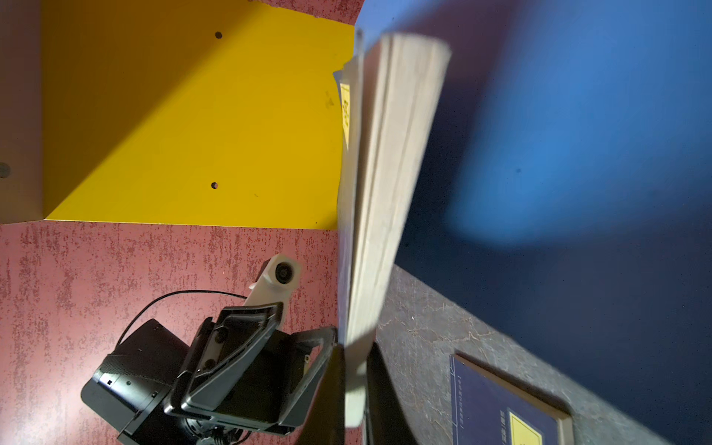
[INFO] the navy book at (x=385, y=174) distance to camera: 5.8 cm
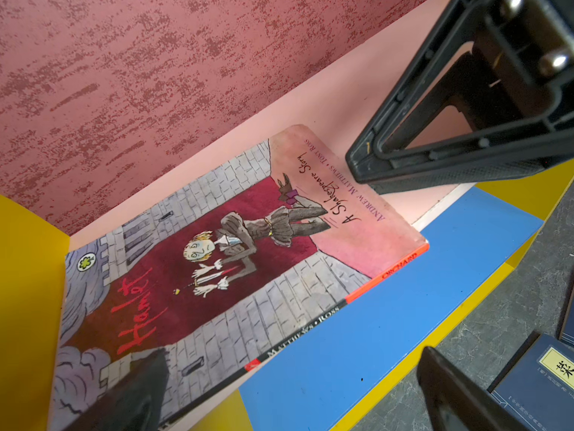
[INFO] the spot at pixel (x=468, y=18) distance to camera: 8.3 cm
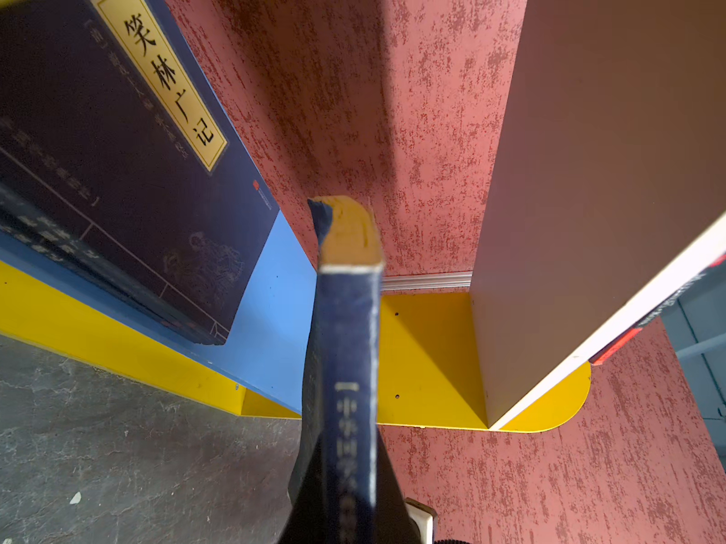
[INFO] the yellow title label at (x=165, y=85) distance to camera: 17.4 cm
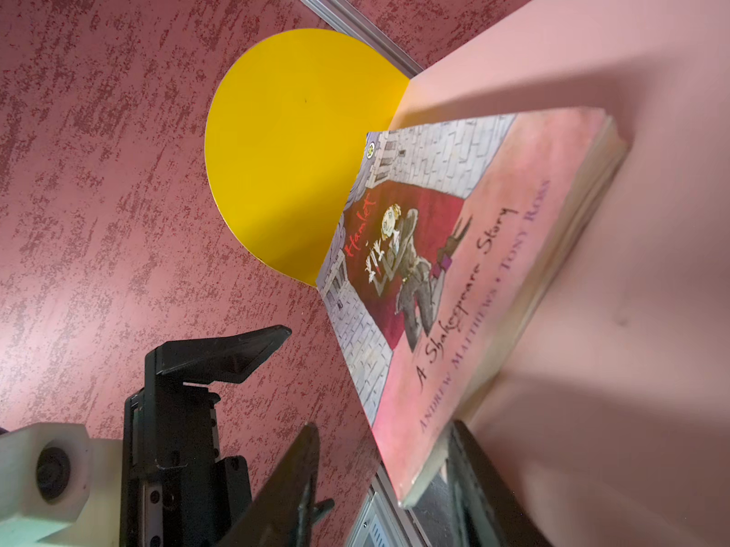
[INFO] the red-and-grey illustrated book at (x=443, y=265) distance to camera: 12.5 cm
